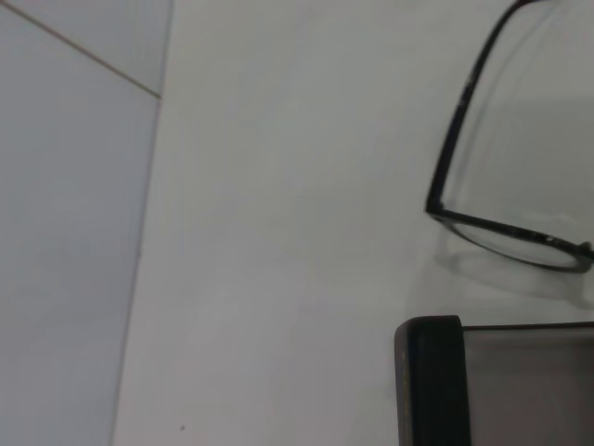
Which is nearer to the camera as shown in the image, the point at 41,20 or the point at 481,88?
the point at 481,88

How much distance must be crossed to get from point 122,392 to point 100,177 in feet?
0.50

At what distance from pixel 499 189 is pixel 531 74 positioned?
6.3 cm

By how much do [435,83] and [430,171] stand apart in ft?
0.18

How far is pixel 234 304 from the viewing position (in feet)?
1.21

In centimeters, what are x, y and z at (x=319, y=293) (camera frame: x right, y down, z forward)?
(1.7, 3.9, 33.1)

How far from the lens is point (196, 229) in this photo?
41.2cm

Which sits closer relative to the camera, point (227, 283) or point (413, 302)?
point (413, 302)

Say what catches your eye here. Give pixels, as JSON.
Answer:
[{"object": "glasses", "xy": [506, 240]}]

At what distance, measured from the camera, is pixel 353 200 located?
0.34m

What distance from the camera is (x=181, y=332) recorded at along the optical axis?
1.274 feet

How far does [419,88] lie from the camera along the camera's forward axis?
13.08 inches

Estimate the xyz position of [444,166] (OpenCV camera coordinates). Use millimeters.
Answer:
(82, -32, 303)

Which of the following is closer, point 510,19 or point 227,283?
point 510,19

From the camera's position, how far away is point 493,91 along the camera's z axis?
30.2 centimetres

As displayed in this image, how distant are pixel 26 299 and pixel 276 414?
166 mm

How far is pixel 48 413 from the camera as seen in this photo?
13.64 inches

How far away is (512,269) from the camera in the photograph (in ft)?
0.88
